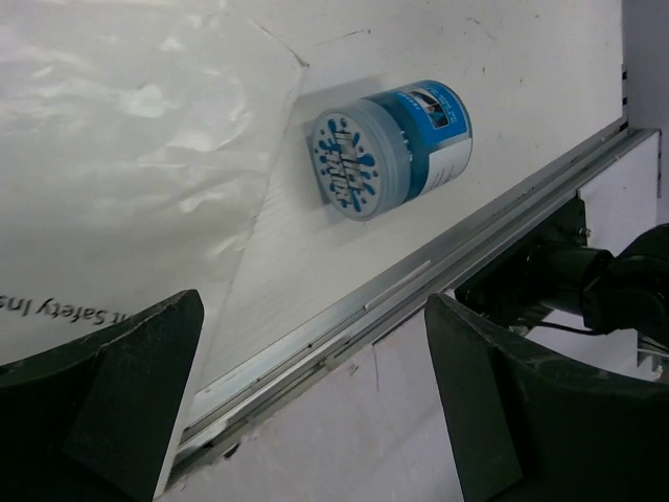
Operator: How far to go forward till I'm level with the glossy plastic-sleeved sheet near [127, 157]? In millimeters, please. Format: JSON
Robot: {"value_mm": 71}
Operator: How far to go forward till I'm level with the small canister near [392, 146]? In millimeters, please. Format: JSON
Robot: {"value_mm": 96}
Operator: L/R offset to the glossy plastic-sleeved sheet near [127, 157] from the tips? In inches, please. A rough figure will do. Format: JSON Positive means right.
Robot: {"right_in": -3}
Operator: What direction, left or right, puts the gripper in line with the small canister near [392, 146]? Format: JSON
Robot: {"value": "right"}
